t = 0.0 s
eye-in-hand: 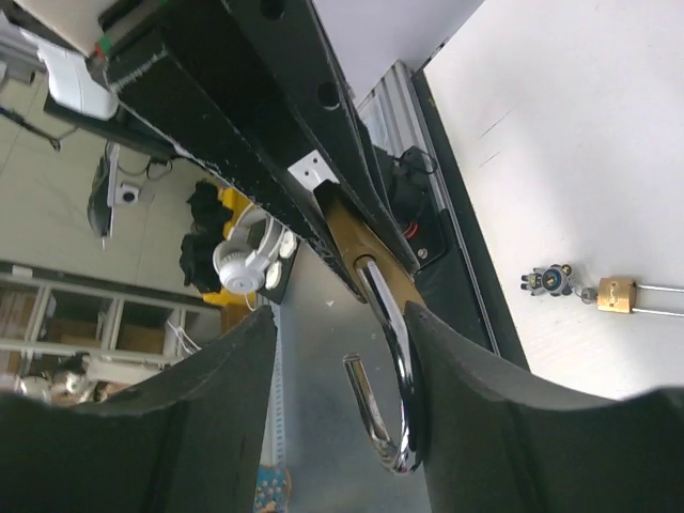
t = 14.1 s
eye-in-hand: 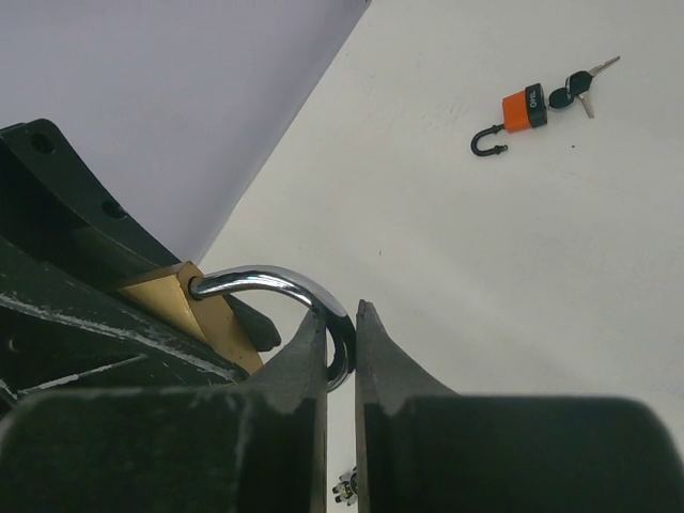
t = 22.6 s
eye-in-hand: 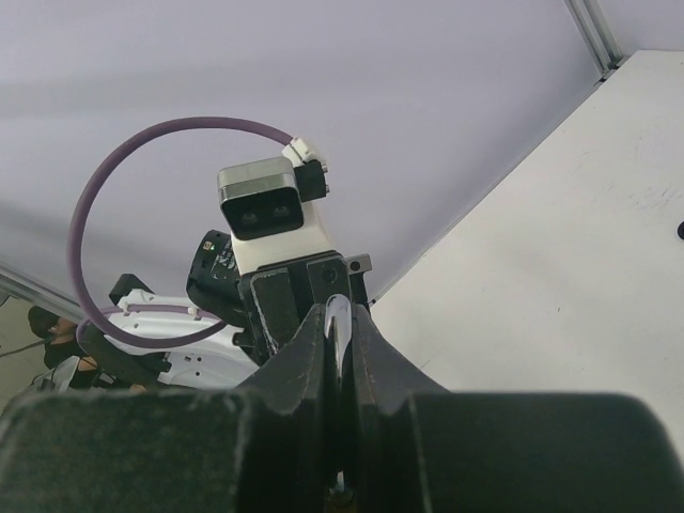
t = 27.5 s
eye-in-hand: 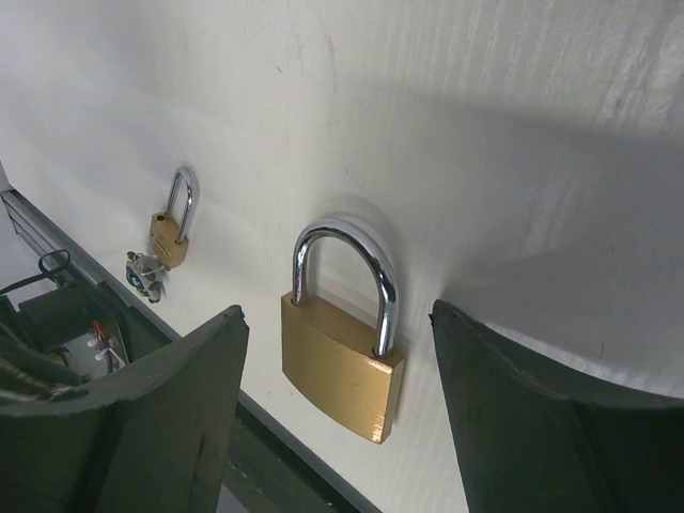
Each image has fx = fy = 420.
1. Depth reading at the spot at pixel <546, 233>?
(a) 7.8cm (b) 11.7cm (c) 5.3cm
b
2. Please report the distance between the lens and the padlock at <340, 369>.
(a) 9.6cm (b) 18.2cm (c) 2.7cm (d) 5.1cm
b
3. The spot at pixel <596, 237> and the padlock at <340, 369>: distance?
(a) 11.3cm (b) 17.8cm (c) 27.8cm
a
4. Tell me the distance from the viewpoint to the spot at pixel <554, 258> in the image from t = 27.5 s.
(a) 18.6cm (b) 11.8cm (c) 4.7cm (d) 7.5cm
b
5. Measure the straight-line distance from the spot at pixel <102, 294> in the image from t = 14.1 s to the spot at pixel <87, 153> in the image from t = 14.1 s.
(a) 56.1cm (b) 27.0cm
a
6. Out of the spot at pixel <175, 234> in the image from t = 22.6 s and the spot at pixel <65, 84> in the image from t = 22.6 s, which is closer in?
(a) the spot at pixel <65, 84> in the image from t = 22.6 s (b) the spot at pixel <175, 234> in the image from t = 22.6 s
a
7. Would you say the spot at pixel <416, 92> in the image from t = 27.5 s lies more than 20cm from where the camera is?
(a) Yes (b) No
b
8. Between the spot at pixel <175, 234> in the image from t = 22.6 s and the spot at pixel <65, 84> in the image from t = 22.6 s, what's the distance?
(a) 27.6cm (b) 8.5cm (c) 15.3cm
a
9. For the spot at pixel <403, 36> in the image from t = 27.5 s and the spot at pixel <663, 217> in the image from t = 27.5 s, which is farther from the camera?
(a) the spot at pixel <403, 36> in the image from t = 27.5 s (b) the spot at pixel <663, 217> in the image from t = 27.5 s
a
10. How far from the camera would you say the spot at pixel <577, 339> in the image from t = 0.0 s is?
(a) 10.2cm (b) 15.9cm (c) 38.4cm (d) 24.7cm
c
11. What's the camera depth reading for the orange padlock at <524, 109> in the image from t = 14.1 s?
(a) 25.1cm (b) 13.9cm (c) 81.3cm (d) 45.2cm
d
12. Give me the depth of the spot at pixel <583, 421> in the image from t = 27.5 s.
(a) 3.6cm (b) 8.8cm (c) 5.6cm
c
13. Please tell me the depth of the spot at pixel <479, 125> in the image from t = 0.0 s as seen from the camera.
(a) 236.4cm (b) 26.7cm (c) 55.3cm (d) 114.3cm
c
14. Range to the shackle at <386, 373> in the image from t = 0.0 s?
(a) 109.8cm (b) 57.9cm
b
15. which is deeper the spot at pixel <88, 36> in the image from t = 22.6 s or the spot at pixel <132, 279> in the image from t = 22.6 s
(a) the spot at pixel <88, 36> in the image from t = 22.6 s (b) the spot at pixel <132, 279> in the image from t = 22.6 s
a
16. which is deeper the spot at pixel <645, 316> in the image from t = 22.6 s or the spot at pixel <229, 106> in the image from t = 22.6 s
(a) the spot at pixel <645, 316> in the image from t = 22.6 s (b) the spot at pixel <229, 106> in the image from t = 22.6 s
b
